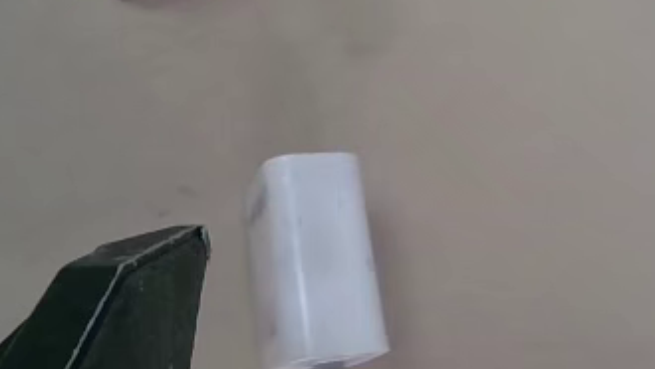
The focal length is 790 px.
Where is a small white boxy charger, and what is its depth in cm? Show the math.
Pixel: (314, 286)
Edge pixels: (254, 304), (375, 284)
Size in the image = √((375 - 254)² + (304 - 284)²) = 123 px
Actual size ≈ 2.8 cm
Distance = focal length · actual size / size in the image = 790 · 2.8 / 123 = 18.0 cm
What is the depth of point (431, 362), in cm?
19.0
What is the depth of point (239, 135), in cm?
20.2
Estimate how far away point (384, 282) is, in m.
0.195
